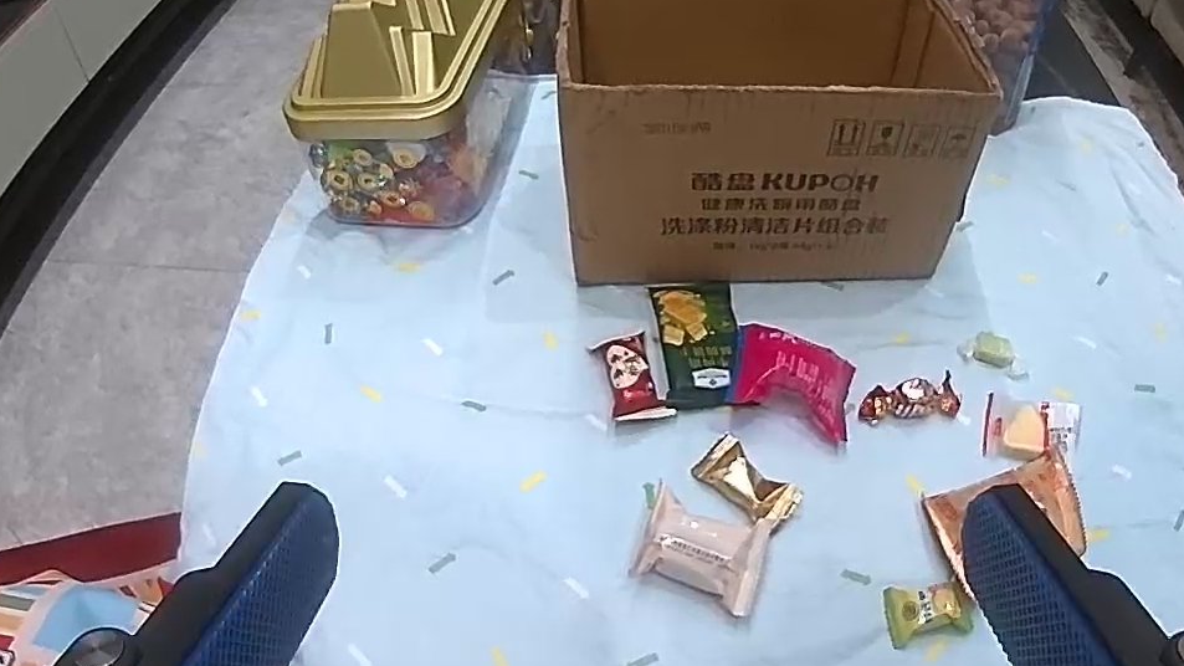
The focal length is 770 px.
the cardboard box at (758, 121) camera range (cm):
37.7
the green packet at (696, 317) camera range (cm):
44.9
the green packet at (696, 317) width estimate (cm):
4.6
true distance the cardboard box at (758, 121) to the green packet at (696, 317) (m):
0.128
